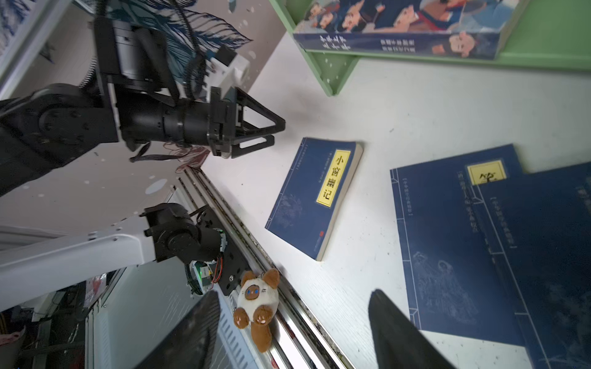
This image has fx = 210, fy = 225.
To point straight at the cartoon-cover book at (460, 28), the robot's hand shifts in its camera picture up.
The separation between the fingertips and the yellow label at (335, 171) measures 267 mm.
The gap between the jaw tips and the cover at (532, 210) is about 258 mm.
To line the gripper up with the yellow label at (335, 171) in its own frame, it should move 71 mm to the right and 53 mm down.
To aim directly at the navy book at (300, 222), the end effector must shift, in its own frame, down.
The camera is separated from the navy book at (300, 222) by 352 mm.
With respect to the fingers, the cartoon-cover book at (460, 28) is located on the right.
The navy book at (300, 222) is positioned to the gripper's right.
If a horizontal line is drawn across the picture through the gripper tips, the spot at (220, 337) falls below it.
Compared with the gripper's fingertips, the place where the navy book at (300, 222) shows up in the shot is higher.
